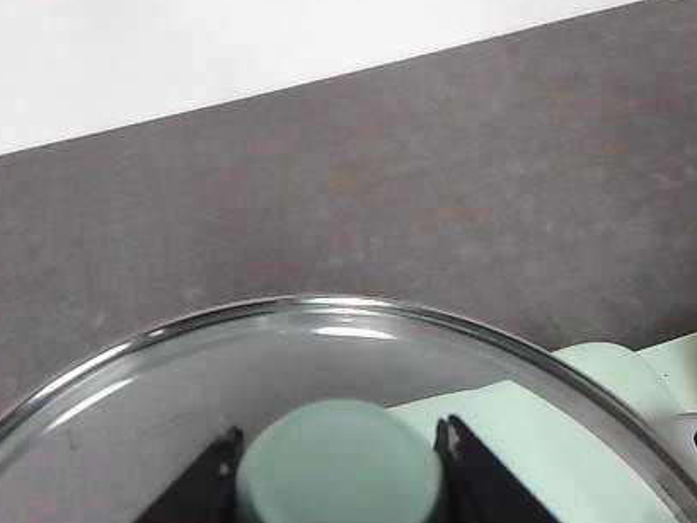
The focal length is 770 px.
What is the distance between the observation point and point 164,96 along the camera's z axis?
2.147ft

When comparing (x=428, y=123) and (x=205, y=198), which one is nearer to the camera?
(x=205, y=198)

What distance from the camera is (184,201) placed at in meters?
0.596

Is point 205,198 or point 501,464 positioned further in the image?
point 205,198

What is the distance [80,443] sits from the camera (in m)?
0.163

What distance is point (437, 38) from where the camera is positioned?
70.5 cm

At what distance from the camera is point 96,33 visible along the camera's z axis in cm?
59.8

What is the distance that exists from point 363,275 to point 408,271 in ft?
0.102

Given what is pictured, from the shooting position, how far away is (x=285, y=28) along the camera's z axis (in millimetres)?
648

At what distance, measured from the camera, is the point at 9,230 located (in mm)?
580

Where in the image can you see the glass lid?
[126,450]

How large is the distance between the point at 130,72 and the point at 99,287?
0.193 metres

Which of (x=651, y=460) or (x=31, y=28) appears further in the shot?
(x=31, y=28)

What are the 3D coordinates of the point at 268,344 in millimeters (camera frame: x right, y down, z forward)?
(-18, 19, 177)

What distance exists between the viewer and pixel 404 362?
0.177 m

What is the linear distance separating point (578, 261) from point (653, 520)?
40.1 centimetres

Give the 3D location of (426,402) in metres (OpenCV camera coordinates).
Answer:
(0.017, 0.031, 0.171)

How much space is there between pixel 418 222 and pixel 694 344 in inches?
8.36
